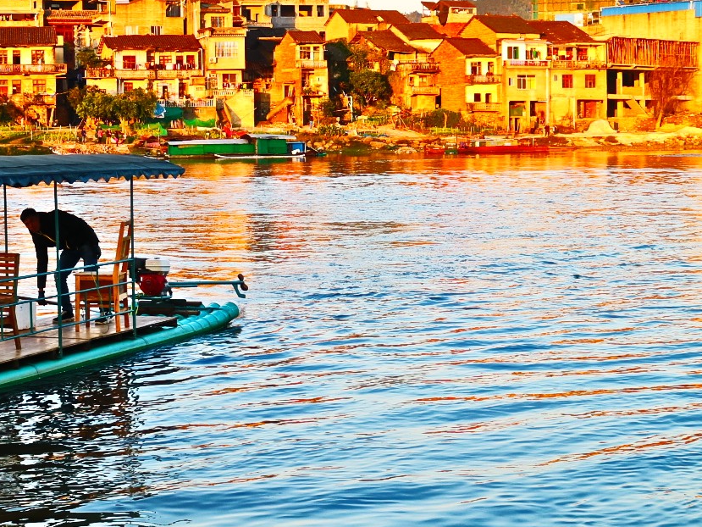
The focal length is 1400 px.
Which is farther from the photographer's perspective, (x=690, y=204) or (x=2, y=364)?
(x=690, y=204)

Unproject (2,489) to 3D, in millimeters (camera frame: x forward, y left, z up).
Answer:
(15982, 4040, -2628)

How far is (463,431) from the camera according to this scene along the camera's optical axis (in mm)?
19540

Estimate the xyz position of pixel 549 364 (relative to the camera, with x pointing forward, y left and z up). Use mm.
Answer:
(25116, -3450, -1780)

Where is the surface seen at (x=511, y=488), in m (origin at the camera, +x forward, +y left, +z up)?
(16.53, -1.84, -2.61)

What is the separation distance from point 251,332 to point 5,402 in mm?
8872

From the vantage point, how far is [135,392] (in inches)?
885

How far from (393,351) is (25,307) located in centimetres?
692

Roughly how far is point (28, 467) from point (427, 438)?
17.8 feet

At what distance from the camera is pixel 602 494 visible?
16306mm

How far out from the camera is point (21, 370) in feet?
69.6

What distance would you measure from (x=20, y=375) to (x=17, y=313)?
3.27 metres

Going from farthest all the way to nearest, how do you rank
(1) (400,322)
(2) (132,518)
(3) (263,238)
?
(3) (263,238)
(1) (400,322)
(2) (132,518)

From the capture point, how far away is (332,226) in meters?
55.2

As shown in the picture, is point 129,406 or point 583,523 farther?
point 129,406

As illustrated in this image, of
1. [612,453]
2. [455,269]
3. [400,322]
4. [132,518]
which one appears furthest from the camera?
[455,269]

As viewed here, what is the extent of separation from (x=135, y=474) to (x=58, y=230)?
24.5 feet

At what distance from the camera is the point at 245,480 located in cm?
1683

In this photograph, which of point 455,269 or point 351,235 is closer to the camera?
point 455,269

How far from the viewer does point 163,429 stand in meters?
19.7

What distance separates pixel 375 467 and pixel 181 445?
2.84 metres

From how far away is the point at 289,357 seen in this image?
26.0 m

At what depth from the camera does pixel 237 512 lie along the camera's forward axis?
15.4m
